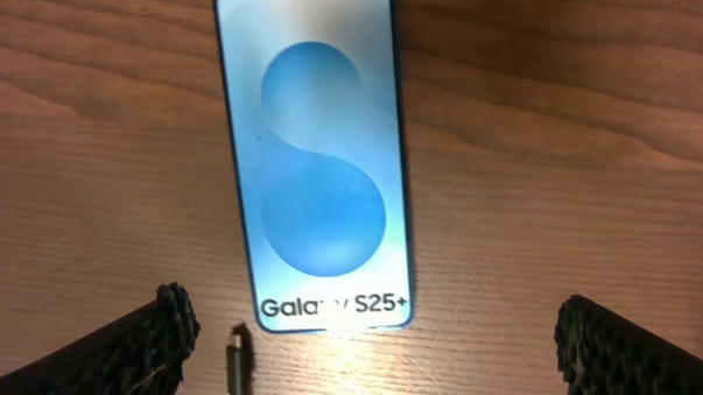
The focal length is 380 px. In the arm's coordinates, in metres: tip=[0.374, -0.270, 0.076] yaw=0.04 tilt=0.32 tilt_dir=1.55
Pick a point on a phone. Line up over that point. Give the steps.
Phone: at (309, 55)
Where the gripper would land: (371, 240)
Error right in the image ≈ -0.026 m
Error up in the image ≈ 0.078 m
Image right, in the arm's axes = (cos(yaw), sin(yaw)) = (cos(0.04), sin(0.04)) = (0.999, 0.040)
Image up, in the arm's axes = (-sin(yaw), cos(yaw)) = (-0.040, 0.999)
Move = error right × image right + error up × image up = -0.026 × (0.999, 0.040) + 0.078 × (-0.040, 0.999) = (-0.029, 0.077) m
Goal = tip + move = (0.374, -0.270) + (-0.029, 0.077) = (0.345, -0.193) m
Length of the move = √((-0.029)² + 0.077²) = 0.082 m
Lined up before moving (within 0.02 m)? 0.082 ≥ 0.02, so no
